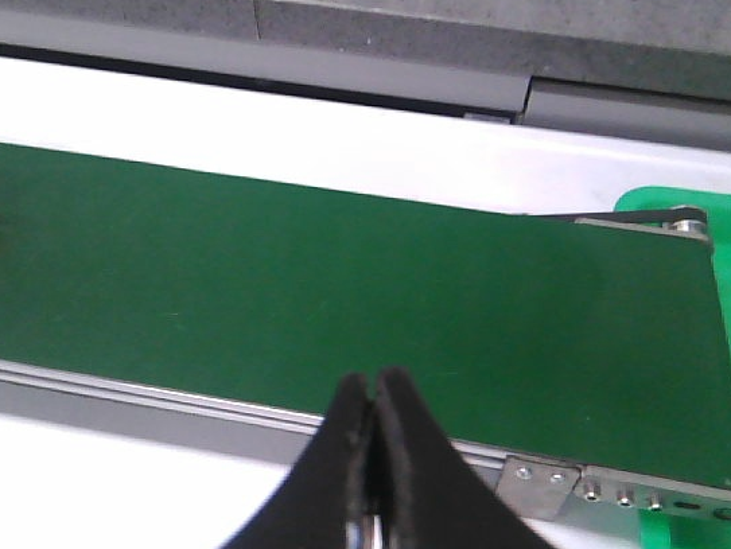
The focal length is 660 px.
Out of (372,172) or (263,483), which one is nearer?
(263,483)

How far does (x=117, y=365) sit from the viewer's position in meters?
0.336

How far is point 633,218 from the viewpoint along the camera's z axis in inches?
16.13

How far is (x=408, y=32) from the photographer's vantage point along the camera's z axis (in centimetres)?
49.8

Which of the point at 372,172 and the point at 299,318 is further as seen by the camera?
the point at 372,172

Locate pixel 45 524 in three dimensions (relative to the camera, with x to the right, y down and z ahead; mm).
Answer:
(-168, 131, 358)

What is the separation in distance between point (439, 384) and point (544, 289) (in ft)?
0.279

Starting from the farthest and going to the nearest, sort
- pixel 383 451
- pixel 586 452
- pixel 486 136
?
pixel 486 136 > pixel 586 452 > pixel 383 451

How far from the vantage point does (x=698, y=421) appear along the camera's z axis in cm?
32.2

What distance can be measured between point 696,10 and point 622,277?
0.855 ft

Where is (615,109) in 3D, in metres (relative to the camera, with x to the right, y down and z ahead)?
(0.203, -0.133, 0.533)

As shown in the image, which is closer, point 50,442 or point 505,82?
point 50,442

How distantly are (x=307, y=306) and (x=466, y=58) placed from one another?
26.0 centimetres

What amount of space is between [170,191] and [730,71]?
15.67 inches

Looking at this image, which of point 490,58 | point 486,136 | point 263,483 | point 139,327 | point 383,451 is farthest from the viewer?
point 486,136

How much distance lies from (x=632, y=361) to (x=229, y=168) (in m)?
0.328

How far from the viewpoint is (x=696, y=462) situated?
0.310 metres

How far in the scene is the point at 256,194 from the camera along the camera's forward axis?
40.8 cm

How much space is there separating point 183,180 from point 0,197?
0.354ft

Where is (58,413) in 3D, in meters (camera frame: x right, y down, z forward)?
(-0.179, 0.081, 0.395)

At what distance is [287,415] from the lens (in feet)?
1.063

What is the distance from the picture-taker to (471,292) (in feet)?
1.200

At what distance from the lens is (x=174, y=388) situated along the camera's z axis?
1.080 feet
